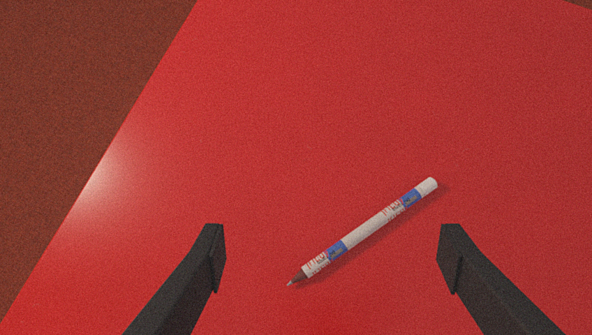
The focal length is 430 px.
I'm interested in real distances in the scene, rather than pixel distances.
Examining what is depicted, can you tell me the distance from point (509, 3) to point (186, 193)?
12.75 inches

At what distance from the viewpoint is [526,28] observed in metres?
0.368

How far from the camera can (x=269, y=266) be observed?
0.326m

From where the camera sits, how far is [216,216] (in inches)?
13.34

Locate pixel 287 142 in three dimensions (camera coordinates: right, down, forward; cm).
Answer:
(-0.7, -2.0, 35.2)

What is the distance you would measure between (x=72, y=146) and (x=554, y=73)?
1019 mm

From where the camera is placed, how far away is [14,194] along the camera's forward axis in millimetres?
1013

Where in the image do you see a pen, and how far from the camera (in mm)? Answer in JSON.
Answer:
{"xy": [364, 230], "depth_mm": 320}

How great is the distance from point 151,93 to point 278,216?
0.157 meters

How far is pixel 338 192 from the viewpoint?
339 mm

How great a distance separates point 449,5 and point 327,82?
0.131 m

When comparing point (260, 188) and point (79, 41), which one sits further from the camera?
point (79, 41)

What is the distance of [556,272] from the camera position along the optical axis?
313 millimetres

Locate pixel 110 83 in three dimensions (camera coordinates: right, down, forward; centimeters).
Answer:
(-46.8, -21.2, 107.9)

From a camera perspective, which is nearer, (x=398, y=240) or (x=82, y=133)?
(x=398, y=240)

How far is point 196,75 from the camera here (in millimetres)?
374

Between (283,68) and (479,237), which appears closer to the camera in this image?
(479,237)

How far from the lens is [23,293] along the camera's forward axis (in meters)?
0.331
